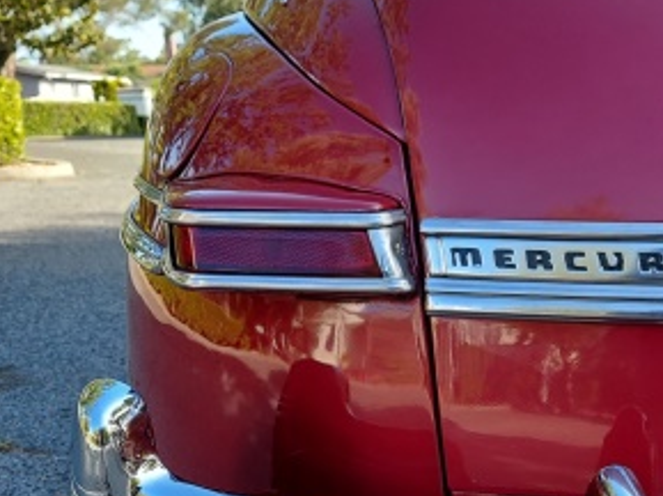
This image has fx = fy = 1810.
[request] distance from the mercury chrome lettering @ (574,260) to the taillight @ (278,249), in metres?
[reply] roughly 0.23 meters
[request] Estimate the camera's range to the taillight @ (278,249). [metres]
[reply] roughly 1.38 meters
[request] From where this photo was taken, how far away is the mercury chrome lettering @ (574,260), in metres?
[reply] roughly 1.34 meters
